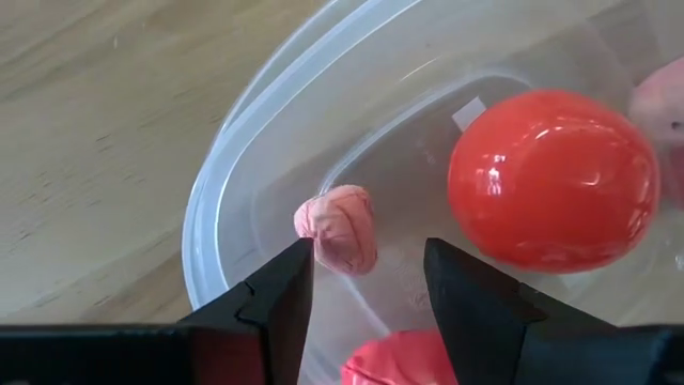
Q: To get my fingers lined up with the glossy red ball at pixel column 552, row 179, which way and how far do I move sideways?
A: 4.6 cm to the right to line up with the glossy red ball at pixel column 552, row 179.
